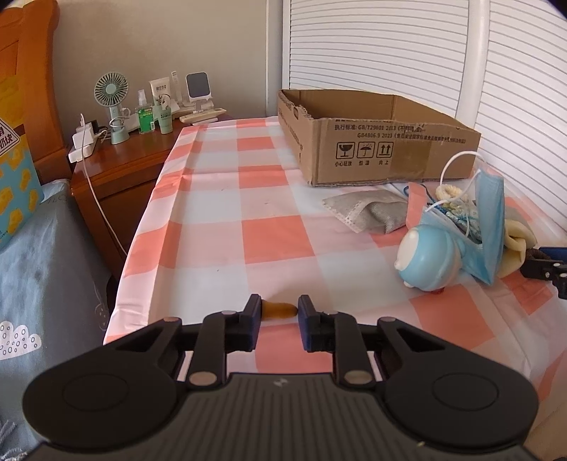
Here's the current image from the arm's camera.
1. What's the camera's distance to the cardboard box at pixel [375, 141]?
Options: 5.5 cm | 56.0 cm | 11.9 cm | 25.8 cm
25.8 cm
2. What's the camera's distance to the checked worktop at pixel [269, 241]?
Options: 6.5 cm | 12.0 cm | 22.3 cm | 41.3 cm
22.3 cm
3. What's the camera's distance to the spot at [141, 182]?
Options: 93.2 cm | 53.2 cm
53.2 cm
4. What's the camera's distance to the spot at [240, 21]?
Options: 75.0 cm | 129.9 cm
75.0 cm
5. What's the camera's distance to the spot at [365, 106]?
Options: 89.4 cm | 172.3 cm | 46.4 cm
46.4 cm
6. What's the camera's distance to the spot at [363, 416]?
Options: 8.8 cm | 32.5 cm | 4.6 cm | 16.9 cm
4.6 cm
